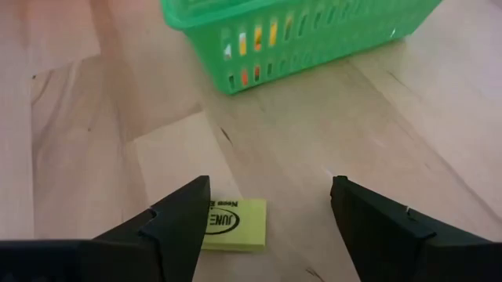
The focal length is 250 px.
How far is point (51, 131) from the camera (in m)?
0.141
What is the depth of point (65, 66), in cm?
16.6
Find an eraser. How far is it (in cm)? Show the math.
Pixel: (234, 224)
Edge pixels: (233, 250), (235, 199)
Span in pixels = √((235 − 233)² + (250 − 199)²) = 51 px
Physical span ≈ 2.1 cm
Depth = focal length × physical span / span in pixels = 250 × 2.1 / 51 = 10.3 cm
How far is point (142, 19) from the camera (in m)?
0.185
